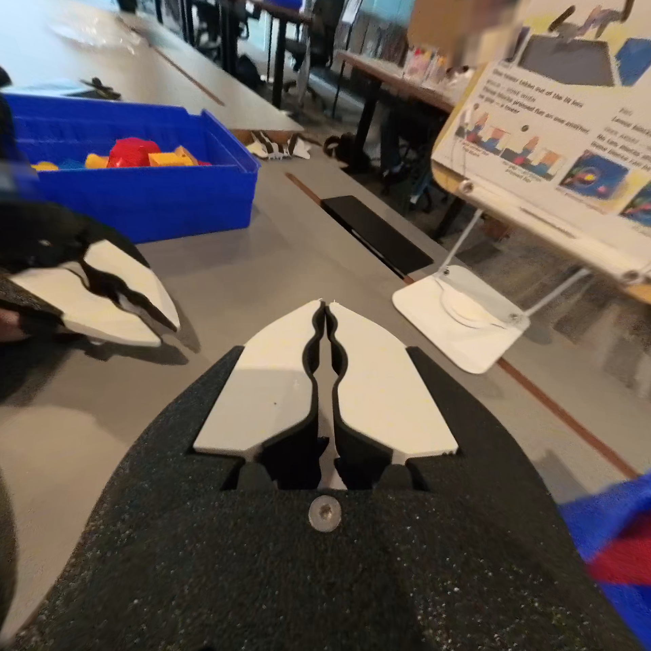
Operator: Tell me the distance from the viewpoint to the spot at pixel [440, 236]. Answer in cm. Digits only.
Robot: 202.8
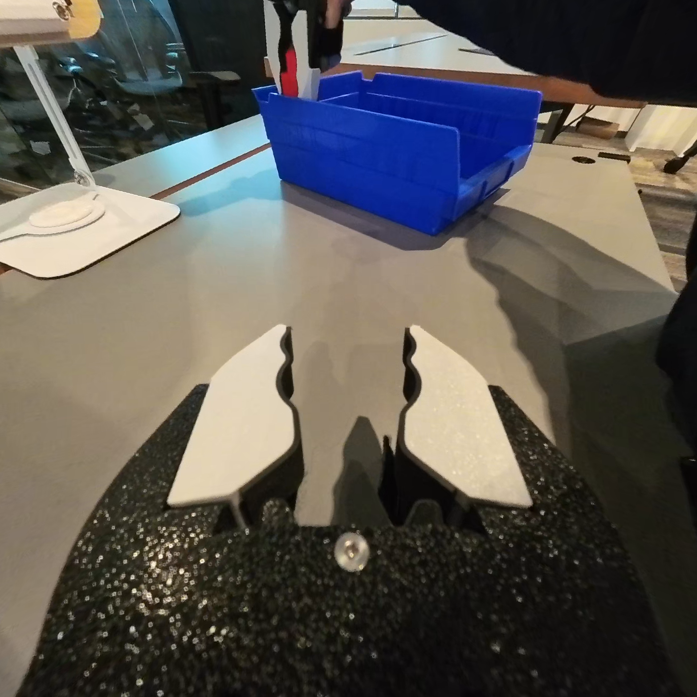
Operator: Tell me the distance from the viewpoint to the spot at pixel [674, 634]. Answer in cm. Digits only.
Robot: 12.0
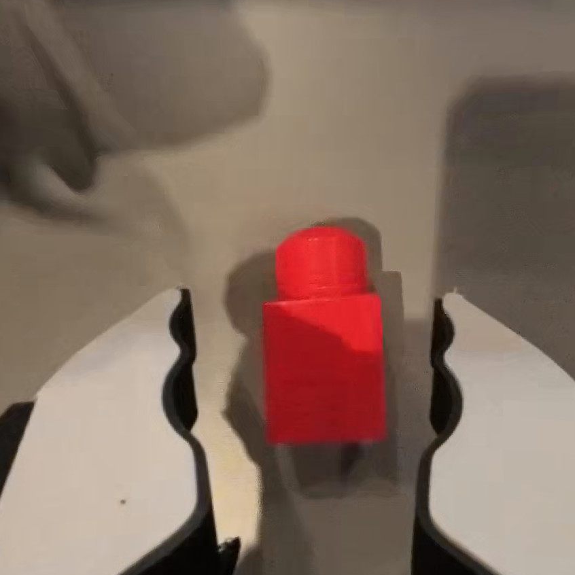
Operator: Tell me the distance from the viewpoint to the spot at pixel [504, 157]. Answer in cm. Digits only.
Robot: 17.1
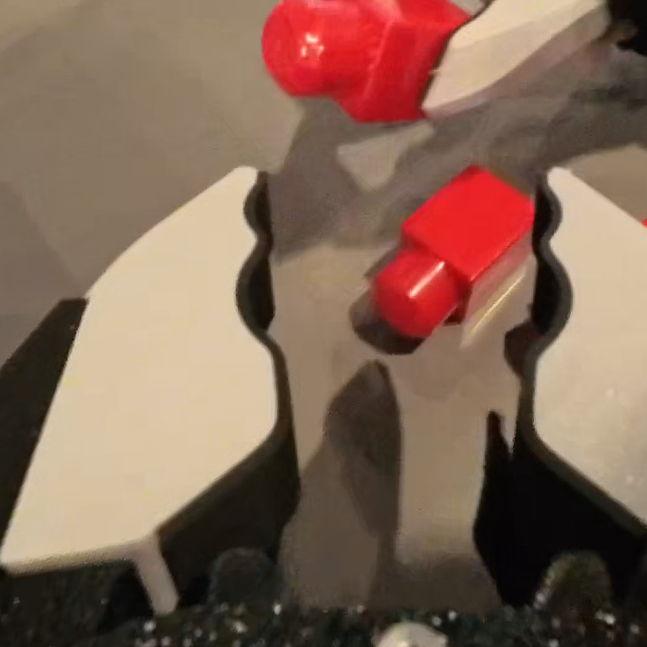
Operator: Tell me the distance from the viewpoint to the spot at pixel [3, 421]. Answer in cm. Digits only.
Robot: 8.2
